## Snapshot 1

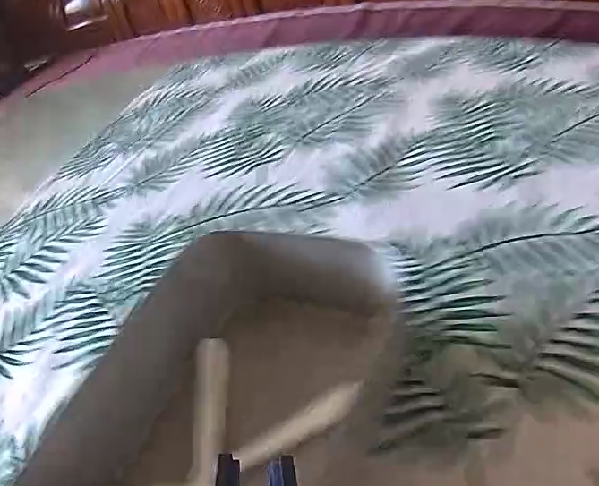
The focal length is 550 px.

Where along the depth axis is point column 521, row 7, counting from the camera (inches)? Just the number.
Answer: 38.8
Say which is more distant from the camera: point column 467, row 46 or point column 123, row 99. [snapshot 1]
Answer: point column 123, row 99
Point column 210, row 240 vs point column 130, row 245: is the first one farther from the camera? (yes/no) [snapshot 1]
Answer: No
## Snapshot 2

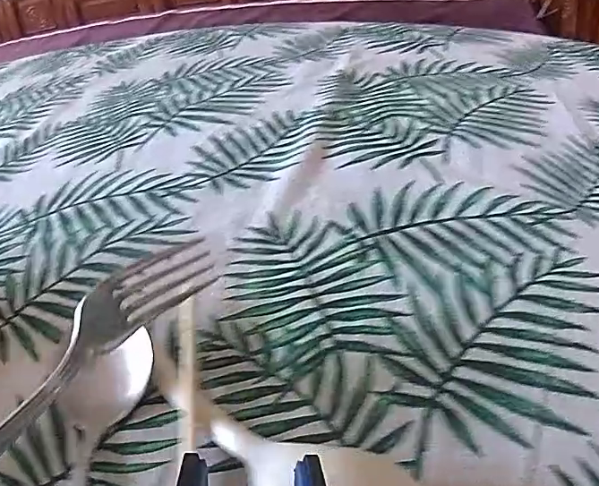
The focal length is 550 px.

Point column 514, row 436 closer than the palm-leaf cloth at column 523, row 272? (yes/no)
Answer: Yes
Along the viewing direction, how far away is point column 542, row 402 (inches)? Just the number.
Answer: 7.3
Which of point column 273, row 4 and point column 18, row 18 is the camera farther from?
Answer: point column 18, row 18
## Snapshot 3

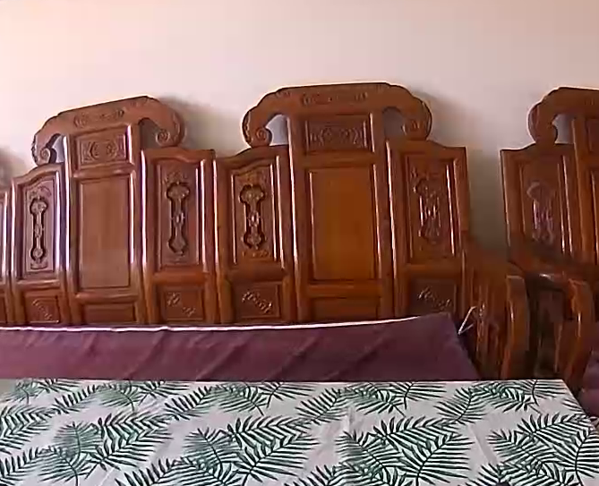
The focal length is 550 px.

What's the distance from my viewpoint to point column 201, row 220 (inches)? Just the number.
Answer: 61.6
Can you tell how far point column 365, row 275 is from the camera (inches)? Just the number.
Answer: 58.6
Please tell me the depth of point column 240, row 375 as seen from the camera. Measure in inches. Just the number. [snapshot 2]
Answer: 8.2
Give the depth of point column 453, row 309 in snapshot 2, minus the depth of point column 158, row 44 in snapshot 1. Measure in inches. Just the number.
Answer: -44.8
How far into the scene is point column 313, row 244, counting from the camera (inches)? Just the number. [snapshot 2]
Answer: 10.5
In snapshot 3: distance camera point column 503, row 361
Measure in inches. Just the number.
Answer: 37.2
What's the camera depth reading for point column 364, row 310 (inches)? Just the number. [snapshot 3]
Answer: 58.4
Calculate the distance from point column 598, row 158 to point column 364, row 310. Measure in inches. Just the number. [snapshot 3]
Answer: 32.0
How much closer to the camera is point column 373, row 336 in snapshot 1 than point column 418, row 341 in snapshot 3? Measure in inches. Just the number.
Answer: 39.9
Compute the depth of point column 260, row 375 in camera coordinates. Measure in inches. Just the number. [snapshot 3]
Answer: 45.8
